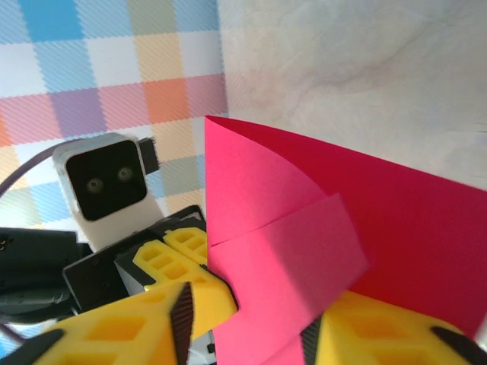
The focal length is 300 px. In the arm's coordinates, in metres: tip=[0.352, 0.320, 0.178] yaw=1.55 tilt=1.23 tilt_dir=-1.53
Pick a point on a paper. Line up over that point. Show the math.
Paper: pixel (420, 220)
Going straight down, the gripper lands: right of the image
Offset right in the image ≈ 0.018 m (measured in the arm's xy plane; from this camera angle, the point appears left of the landing spot)
Offset up in the image ≈ 0.032 m
Image right, in the arm's axes = (cos(yaw), sin(yaw)) = (cos(1.55), sin(1.55)) = (0.021, 1.000)
Image up, in the arm's axes = (-sin(yaw), cos(yaw)) = (-1.000, 0.021)
Move = offset right · image right + offset up · image up = 0.018 · (0.021, 1.000) + 0.032 · (-1.000, 0.021) = (-0.032, 0.019) m
Target = tip + move = (0.352, 0.320) + (-0.032, 0.019) = (0.320, 0.339) m
Length of the move = √((-0.032)² + 0.019²) = 0.037 m
Already lined up (within 0.02 m)? 0.037 ≥ 0.02, so no
